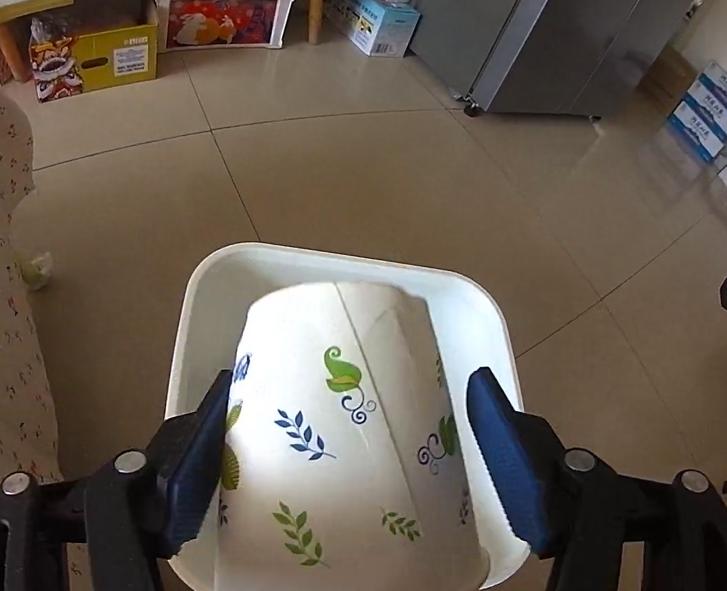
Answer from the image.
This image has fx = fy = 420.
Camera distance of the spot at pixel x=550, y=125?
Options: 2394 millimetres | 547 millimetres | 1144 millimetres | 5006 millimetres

1144 millimetres

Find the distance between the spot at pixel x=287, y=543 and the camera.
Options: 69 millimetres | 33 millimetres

69 millimetres

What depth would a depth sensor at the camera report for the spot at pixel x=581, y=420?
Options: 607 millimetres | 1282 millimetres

607 millimetres

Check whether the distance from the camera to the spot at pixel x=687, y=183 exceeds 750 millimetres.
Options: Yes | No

Yes

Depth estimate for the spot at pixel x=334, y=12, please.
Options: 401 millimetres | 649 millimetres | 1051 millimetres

1051 millimetres

